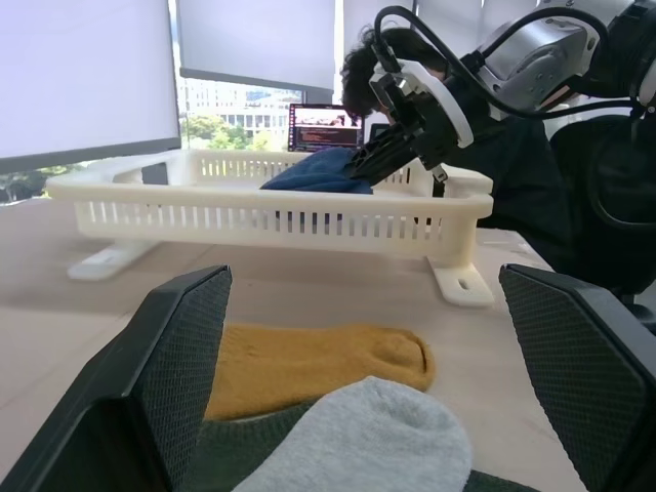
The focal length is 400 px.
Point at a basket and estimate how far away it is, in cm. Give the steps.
Location: (212, 202)
Opposite edges: (74, 206), (473, 234)
Size in the image = sqrt((473 - 74)**2 + (234 - 206)**2) = 400 px
Real size ~ 31.6 cm
Distance from the camera = focal length * real size / size in the image = 400 * 31.6 / 400 = 31.6 cm
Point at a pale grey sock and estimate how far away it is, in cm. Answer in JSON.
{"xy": [376, 436], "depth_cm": 19.2}
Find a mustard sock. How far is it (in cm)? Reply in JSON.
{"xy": [272, 369], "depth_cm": 25.2}
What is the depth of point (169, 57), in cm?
118.2
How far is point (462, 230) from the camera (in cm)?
30.2
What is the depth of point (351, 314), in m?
0.332
